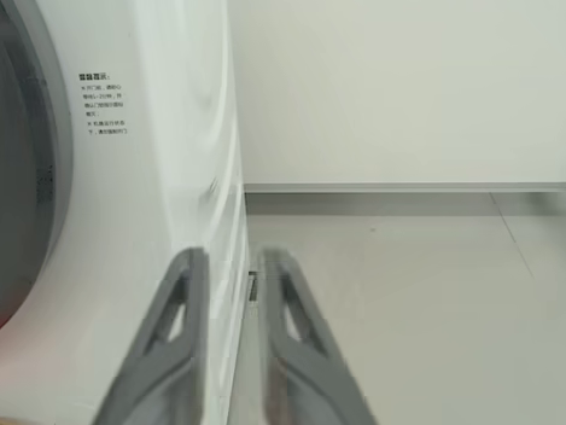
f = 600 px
The camera is separated from the point at <161, 150> by 38.3 cm.
Measured from the camera, the point at <76, 262> is 42.4 cm away.
Between the point at <383, 362> and the point at <492, 271>, the one closer to the camera is the point at <383, 362>.
The point at <187, 123> sits 44.6 cm from the camera.
Seen from the camera, the point at <311, 10> lies at a depth of 87.5 cm.
The distance from the camera to the point at <406, 234> is 98.6 cm.
Between the point at <76, 262> and the point at <311, 10>, the distance is 59.2 cm.
